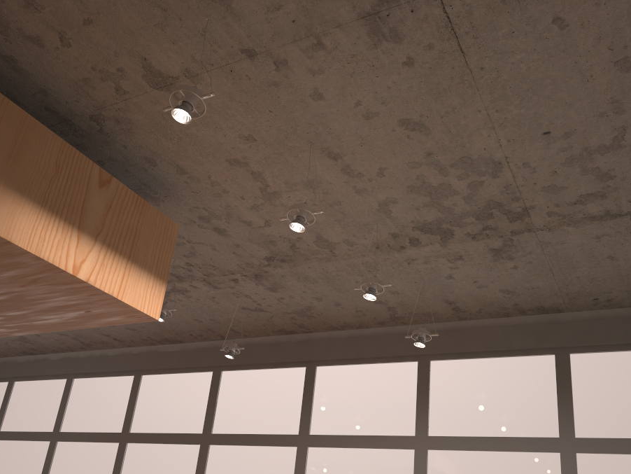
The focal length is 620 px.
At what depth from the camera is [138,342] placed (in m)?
6.27

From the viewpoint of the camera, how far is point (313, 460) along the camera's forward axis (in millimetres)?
4871

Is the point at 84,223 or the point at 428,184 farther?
the point at 428,184

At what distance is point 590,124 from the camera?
8.94 feet

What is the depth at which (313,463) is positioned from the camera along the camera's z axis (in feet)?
15.9

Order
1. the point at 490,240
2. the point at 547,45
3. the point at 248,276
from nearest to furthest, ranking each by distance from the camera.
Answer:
the point at 547,45 < the point at 490,240 < the point at 248,276

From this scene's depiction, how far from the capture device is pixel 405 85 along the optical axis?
262cm

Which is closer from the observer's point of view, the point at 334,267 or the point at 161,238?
the point at 161,238

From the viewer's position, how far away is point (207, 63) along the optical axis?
2627 mm

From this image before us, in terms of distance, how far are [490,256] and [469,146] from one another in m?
1.14

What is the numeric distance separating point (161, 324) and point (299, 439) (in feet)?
5.59

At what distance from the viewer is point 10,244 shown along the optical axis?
2.54m

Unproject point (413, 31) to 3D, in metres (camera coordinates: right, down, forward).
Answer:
(0.36, -0.76, 2.37)

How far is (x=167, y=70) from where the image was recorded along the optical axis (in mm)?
2688

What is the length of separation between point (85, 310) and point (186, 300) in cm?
189

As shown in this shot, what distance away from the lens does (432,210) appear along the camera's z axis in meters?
3.46

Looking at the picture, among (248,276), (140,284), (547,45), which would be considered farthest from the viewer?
(248,276)

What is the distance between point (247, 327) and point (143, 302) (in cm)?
245

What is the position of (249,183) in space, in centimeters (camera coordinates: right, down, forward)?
(-36, -29, 340)

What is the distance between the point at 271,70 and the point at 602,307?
3045 millimetres

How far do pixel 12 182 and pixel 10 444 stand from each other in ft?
17.3

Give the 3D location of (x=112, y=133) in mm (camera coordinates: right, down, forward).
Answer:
(-1013, -515, 3124)

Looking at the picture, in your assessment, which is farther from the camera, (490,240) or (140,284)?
(490,240)
